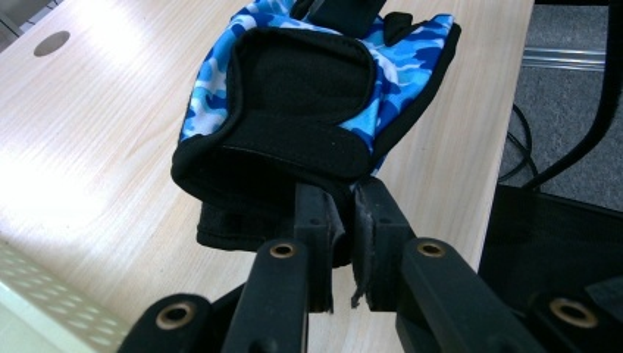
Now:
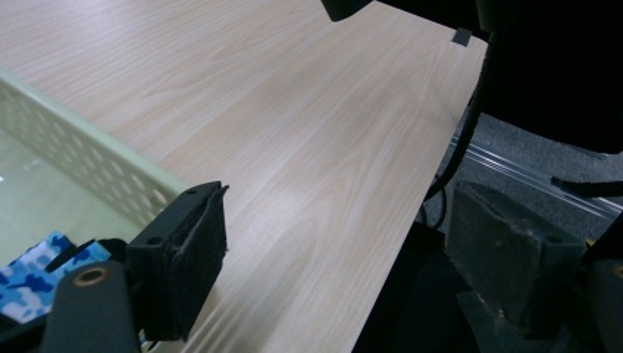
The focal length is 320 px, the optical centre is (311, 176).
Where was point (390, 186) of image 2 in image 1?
[438, 188]
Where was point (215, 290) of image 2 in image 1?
out of view
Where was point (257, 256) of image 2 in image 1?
hidden
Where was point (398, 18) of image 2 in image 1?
out of view
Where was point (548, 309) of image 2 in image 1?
on the gripper
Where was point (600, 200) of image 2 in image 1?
out of view
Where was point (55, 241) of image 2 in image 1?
out of view
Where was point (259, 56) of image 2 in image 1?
hidden
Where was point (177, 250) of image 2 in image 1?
on the gripper
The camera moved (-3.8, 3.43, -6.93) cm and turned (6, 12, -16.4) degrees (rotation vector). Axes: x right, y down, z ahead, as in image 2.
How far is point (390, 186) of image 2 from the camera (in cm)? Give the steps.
In image 1: (438, 188)
Lens distortion: small
With the camera's turn undone = (438, 188) rotated by (-6, -12, 16.4) degrees = (355, 245)
Disparity in y = 245 - 186 = 59 px
Pixels from centre = 245 - 176 = 69 px
Depth = (focal length * move down - pixels from centre * move ahead) / disparity = (320 * 3.43 - 69 * (-6.93)) / 59 = (1097.6 - (-478.17)) / 59 = 1575.77 / 59 = 26.7 cm
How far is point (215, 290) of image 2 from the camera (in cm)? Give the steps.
In image 1: out of view, so can't triangulate
Depth ~ 19.6 cm
